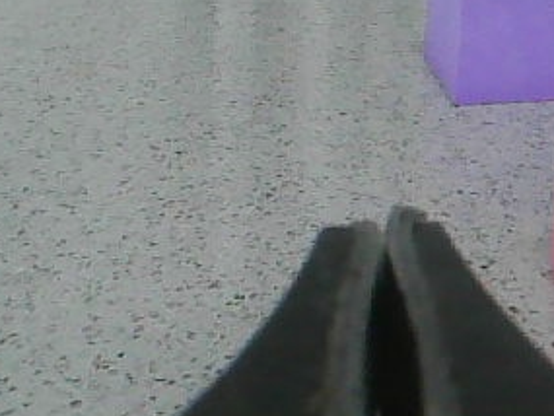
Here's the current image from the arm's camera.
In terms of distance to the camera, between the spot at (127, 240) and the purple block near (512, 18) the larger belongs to the purple block near (512, 18).
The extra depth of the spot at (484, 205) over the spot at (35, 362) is 2.5 inches.
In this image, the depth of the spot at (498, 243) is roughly 12.1 inches.
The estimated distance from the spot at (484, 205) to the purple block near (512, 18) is 3.9 inches.
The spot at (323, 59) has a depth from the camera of 18.0 inches.
